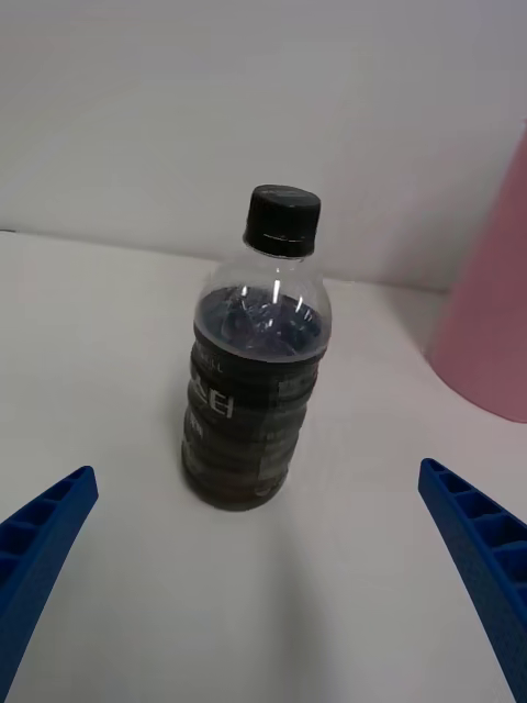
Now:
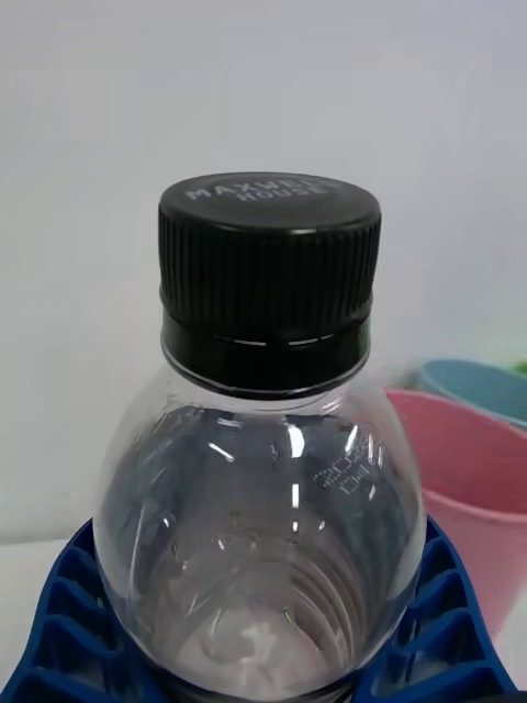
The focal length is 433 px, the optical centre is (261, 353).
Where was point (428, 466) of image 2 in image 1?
out of view
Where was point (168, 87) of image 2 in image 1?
out of view
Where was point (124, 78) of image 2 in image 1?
out of view
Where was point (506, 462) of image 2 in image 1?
out of view
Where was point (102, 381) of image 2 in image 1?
[297, 114]
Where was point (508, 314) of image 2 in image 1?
out of view
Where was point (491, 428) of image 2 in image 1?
out of view
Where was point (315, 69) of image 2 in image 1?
out of view
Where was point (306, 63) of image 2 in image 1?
out of view
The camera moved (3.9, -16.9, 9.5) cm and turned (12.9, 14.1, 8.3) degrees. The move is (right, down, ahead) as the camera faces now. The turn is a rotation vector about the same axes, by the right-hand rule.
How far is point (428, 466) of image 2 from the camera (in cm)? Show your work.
Same point in image 1: out of view, so can't triangulate
Depth by eye ≈ 40.4 cm
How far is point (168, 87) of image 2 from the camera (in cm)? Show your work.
Same point in image 1: out of view, so can't triangulate
Depth by eye ≈ 33.6 cm
